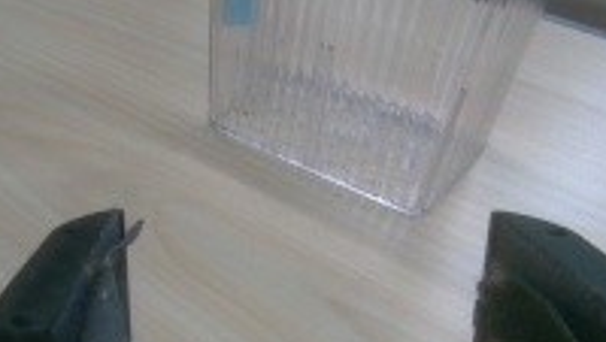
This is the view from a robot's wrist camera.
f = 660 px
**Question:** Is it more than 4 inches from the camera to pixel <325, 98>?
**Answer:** yes

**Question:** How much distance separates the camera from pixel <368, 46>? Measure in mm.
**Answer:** Maybe 217 millimeters.

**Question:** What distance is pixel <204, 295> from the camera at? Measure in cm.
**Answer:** Roughly 18.9 centimeters.

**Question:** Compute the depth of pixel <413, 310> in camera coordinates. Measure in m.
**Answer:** Close to 0.198 meters.

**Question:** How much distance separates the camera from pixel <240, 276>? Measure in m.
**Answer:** The depth is 0.198 meters.

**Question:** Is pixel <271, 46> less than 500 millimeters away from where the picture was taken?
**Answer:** yes

